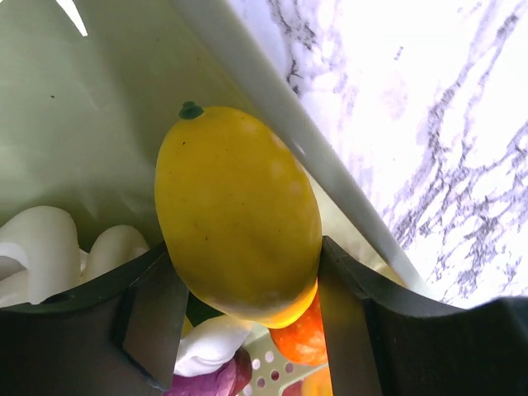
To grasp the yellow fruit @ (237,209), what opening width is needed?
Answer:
5.8 cm or so.
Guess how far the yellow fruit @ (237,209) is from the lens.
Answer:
9.7 cm from the camera.
